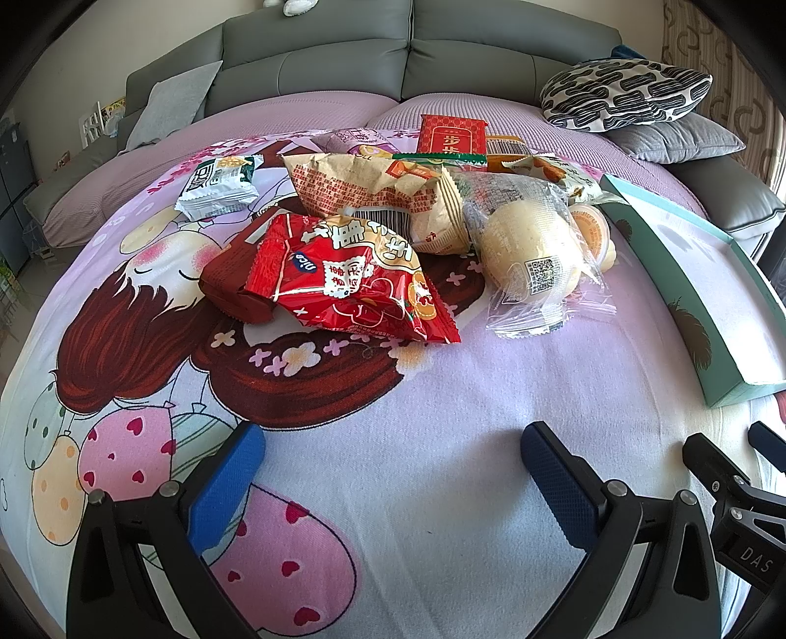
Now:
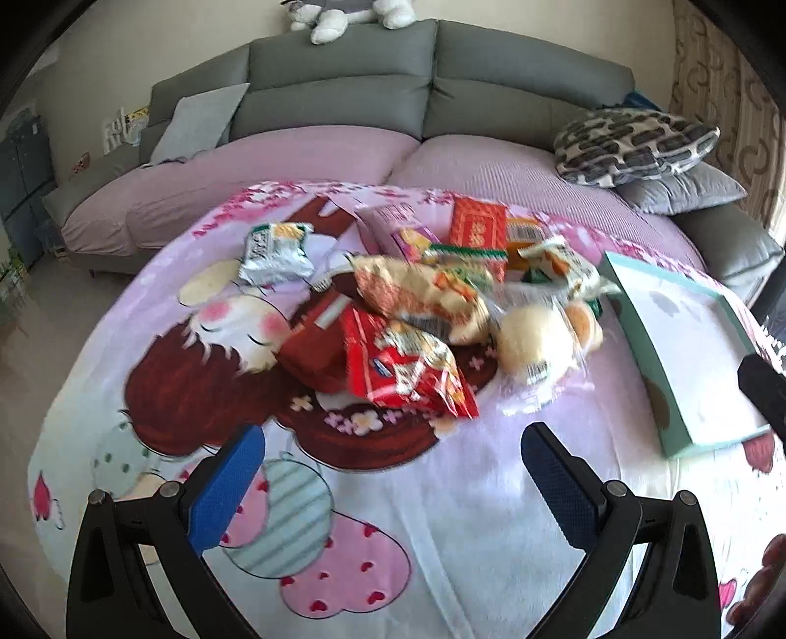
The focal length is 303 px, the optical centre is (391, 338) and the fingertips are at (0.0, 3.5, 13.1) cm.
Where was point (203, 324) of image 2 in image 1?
[137, 267]
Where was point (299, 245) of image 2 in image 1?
[242, 171]
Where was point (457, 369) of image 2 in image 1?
[424, 275]
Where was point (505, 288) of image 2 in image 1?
[486, 188]
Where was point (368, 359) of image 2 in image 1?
[288, 255]
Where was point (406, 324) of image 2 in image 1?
[349, 218]
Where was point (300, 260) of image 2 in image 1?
[242, 185]
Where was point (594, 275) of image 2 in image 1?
[596, 187]
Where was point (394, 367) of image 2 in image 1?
[323, 262]
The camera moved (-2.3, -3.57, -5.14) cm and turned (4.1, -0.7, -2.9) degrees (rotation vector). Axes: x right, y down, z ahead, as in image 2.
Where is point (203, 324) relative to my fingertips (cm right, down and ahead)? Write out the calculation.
Match in image 1: (137, 267)
Lens distortion: too large to triangulate
Depth: about 20.9 cm
Right of the camera: about -15.1 cm
Down from the camera: about -1.1 cm
From the fingertips = (right, down, depth) - fingertips = (-15.1, -1.1, 20.9) - (0.0, 3.5, 13.1) = (-15.1, -4.6, 7.8) cm
Between the fingers? no
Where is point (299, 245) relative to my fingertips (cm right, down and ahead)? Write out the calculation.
Match in image 1: (242, 171)
Lens distortion: too large to triangulate
Depth: about 24.1 cm
Right of the camera: about -7.9 cm
Down from the camera: about -7.9 cm
From the fingertips = (right, down, depth) - fingertips = (-7.9, -7.9, 24.1) - (0.0, 3.5, 13.1) = (-7.9, -11.4, 11.0) cm
Between the fingers? no
